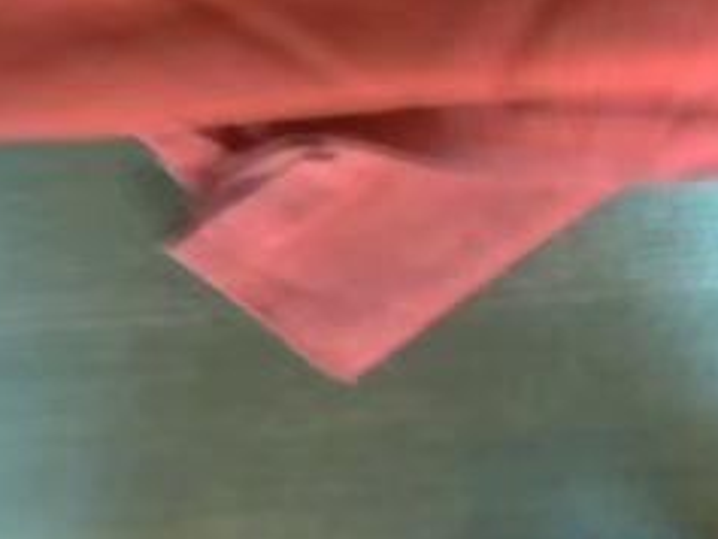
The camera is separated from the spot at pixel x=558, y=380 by 22.7 centimeters.
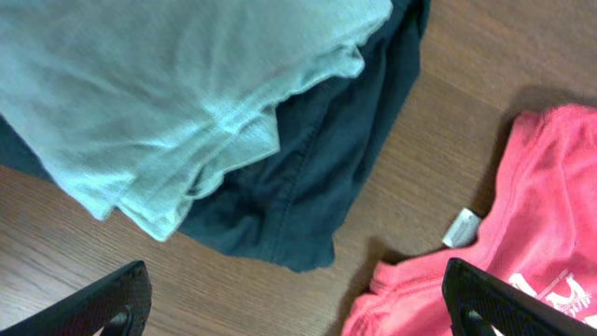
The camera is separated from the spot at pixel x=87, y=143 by 13.7 centimeters.
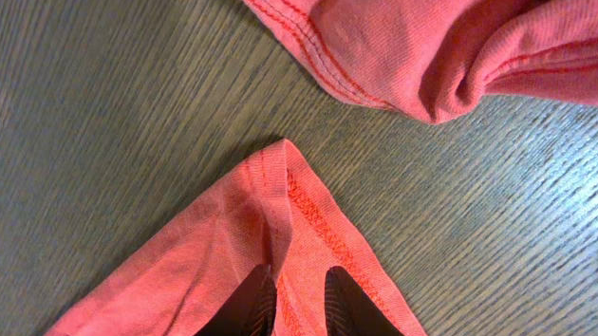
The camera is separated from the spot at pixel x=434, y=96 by 9.2 centimeters.
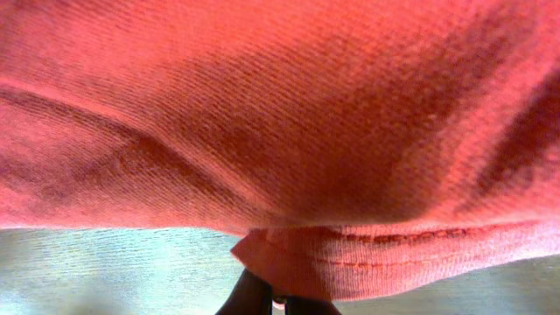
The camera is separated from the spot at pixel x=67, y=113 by 6.2 centimeters.
